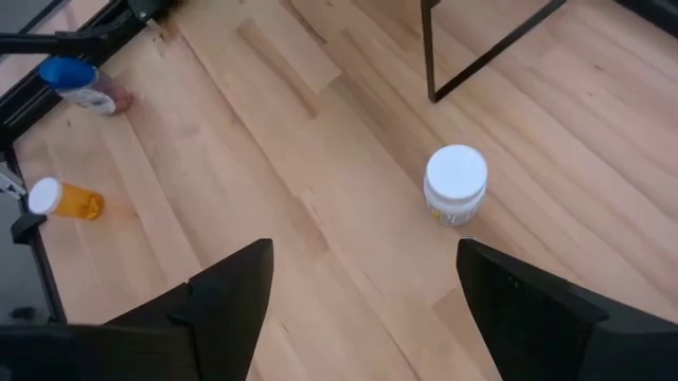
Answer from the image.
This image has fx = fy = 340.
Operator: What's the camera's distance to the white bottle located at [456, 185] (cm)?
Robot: 25.4 centimeters
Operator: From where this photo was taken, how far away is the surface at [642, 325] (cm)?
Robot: 5.7 centimeters
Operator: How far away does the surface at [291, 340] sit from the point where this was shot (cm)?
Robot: 35.1 centimeters
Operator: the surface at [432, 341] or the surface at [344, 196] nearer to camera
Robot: The surface at [432, 341]
